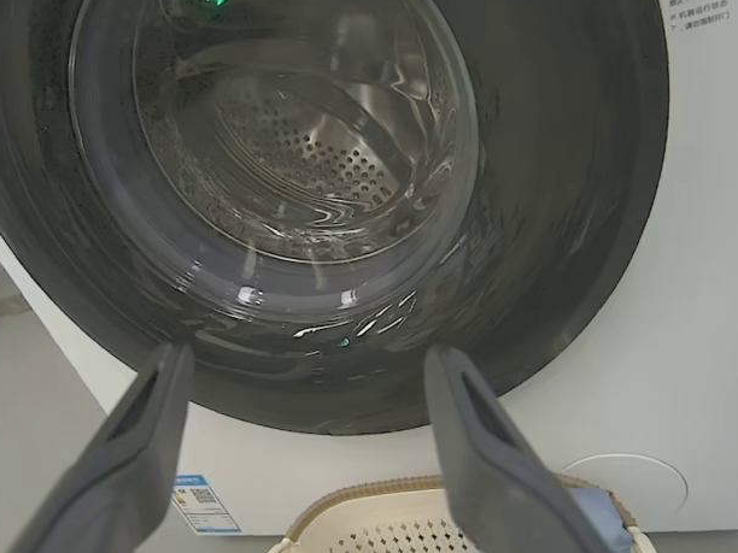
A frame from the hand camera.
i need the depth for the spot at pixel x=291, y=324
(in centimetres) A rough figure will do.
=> 45 centimetres or so.
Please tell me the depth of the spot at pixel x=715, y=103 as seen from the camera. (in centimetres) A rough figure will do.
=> Its depth is about 33 centimetres.
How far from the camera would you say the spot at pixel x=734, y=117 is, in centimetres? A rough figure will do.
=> I'd say 34 centimetres.
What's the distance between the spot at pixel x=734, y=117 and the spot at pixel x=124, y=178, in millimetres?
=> Close to 393 millimetres.
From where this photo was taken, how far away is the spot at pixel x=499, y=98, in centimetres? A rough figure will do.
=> Close to 33 centimetres.
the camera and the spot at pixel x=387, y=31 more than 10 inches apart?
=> yes
